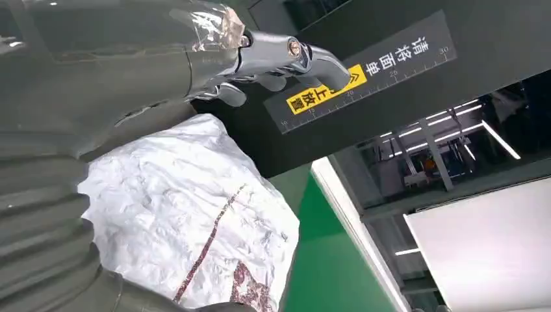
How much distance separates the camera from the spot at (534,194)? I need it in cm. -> The distance between the lens and the spot at (534,194) is 212.0 cm.
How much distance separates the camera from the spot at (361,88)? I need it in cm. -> The distance between the lens and the spot at (361,88) is 28.2 cm.
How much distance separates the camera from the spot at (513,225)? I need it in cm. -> The distance between the lens and the spot at (513,225) is 222.7 cm.
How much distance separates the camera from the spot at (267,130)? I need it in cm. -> The distance between the lens and the spot at (267,130) is 33.4 cm.
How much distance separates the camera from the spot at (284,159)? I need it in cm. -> The distance between the lens and the spot at (284,159) is 35.0 cm.
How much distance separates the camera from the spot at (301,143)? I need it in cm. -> The distance between the lens and the spot at (301,143) is 33.2 cm.
